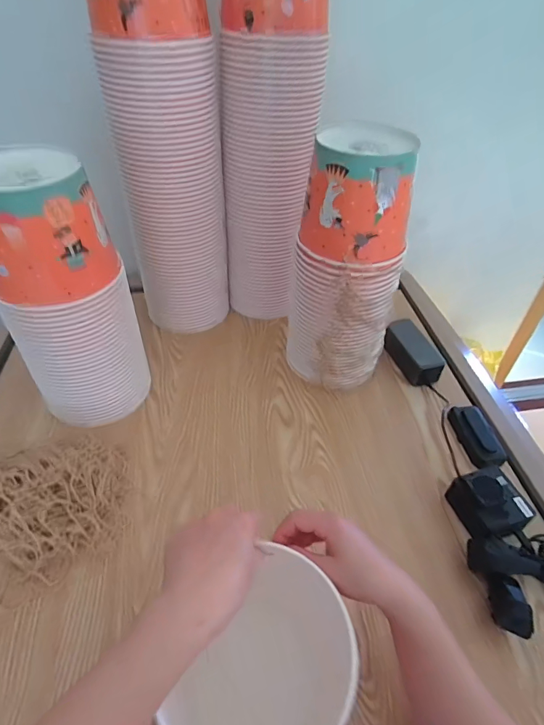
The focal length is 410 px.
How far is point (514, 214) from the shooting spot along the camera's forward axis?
3.633 feet

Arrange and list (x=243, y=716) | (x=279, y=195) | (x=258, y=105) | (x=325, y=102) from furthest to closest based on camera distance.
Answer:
1. (x=325, y=102)
2. (x=279, y=195)
3. (x=258, y=105)
4. (x=243, y=716)

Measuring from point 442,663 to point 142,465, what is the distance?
42.1cm

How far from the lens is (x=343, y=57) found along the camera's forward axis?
1.16 meters

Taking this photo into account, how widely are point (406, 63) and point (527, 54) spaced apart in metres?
0.30

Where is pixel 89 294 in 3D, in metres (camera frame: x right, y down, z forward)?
(-0.223, -0.083, 0.506)

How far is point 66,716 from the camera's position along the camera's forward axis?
0.25 m

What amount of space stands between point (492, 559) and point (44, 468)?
561 mm

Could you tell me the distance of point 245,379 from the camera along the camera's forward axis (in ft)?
2.35

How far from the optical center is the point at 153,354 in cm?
75.1

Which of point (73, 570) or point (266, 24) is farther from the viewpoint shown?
point (266, 24)

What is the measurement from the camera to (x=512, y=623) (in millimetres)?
424

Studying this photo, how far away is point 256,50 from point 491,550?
0.71 metres

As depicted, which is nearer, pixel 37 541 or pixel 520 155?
pixel 37 541

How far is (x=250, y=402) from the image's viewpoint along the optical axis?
0.68 m

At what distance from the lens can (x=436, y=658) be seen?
1.128ft

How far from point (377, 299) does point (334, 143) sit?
0.21 metres

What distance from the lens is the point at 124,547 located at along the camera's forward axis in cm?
50.7

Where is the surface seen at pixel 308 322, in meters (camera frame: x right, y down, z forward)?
(0.058, -0.064, 0.650)

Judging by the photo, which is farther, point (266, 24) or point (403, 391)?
point (403, 391)

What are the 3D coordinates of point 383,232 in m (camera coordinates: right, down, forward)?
(0.142, -0.166, 0.528)

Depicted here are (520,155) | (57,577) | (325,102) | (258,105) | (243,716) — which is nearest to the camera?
(243,716)

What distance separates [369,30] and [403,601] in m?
1.33
